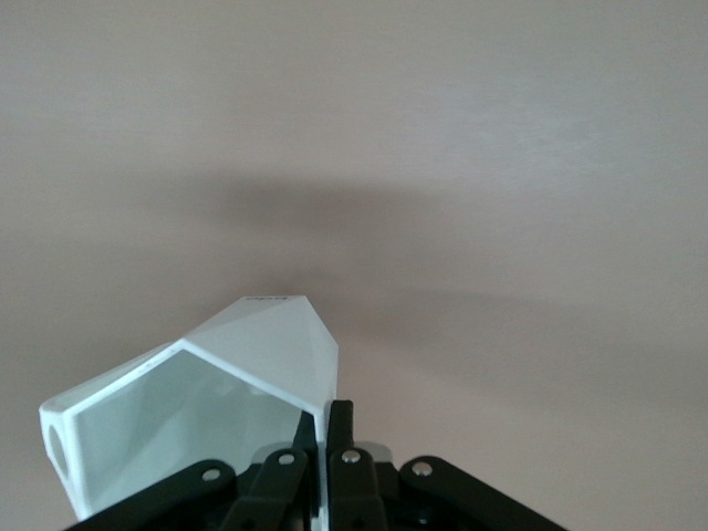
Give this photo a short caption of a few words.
White faceted object at a black gripper
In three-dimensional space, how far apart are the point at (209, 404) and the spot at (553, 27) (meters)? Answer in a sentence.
The point at (209, 404) and the spot at (553, 27) sit about 0.286 metres from each other.
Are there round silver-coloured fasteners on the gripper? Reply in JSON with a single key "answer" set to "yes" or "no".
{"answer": "yes"}
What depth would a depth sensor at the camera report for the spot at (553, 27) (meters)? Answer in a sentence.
The spot at (553, 27) lies at roughly 0.255 metres from the camera.
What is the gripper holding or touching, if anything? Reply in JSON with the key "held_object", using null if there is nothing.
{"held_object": "white angular object with flat faces"}
